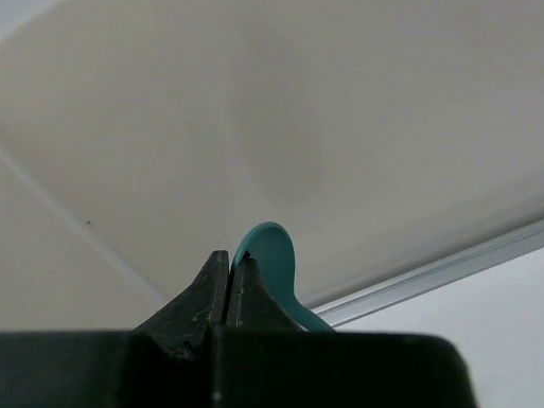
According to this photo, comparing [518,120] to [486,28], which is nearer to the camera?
[486,28]

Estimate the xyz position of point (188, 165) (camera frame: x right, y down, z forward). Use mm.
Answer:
(-92, -42, 456)

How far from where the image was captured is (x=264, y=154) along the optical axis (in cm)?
46.3

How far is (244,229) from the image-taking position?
1.718 ft

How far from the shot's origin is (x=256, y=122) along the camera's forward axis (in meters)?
0.439

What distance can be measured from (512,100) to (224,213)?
1.142 ft

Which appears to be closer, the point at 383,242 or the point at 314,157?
the point at 314,157

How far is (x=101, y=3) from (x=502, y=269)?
546 mm

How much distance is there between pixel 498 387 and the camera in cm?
44.4

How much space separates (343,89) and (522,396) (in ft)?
1.201

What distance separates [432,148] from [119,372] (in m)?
0.508

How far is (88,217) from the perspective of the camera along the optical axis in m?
0.475

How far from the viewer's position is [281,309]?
0.095 metres

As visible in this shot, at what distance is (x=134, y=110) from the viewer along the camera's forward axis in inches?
16.11

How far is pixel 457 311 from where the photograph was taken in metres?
0.526

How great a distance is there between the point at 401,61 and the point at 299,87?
0.104m

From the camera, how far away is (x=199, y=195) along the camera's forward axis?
483 mm

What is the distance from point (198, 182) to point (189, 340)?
1.330 ft

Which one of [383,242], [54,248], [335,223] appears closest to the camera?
[54,248]

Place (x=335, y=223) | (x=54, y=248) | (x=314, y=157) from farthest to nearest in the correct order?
(x=335, y=223) → (x=314, y=157) → (x=54, y=248)

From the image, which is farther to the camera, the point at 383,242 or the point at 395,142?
the point at 383,242

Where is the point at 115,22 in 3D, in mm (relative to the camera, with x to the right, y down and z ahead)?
(-137, -158, 360)

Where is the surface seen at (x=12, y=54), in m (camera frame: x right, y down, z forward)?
(-0.231, -0.133, 0.360)
